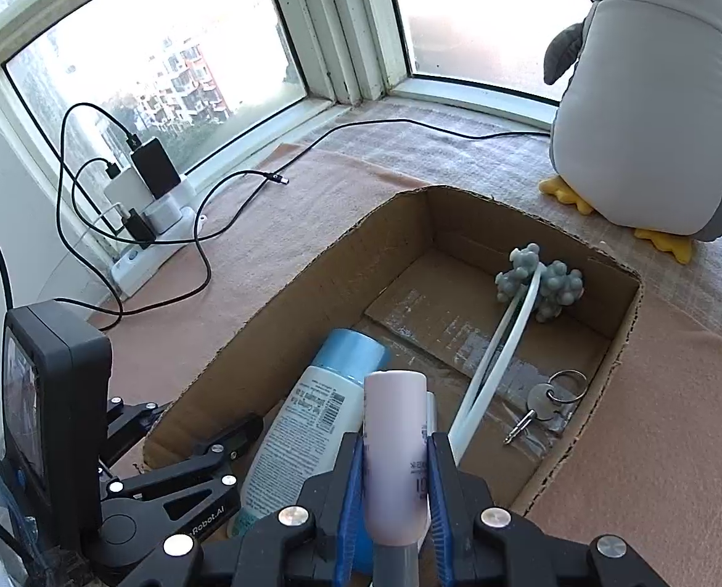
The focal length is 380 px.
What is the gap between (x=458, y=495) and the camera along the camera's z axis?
0.08m

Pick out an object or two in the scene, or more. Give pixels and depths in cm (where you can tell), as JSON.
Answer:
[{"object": "grey cap", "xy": [396, 570], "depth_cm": 9.5}, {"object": "open cardboard box", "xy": [608, 350]}]

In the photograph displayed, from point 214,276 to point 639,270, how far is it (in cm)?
37.9

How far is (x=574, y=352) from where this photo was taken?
208 mm

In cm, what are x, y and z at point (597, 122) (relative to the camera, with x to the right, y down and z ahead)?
(17.7, -14.1, 23.5)

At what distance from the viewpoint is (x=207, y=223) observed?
426mm

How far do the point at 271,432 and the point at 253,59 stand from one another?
507 mm

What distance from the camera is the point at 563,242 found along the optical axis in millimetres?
198

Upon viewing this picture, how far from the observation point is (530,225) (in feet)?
0.69

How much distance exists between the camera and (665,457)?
6.05 inches

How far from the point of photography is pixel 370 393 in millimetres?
116

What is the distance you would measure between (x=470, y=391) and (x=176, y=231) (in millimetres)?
360

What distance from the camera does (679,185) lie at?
20.6cm

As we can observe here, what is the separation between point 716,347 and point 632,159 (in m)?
0.15

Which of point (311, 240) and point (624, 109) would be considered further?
point (311, 240)

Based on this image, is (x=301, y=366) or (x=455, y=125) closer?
(x=301, y=366)

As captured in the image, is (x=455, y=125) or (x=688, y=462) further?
(x=455, y=125)

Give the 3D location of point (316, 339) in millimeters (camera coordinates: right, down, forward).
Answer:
(-30, 30, 252)
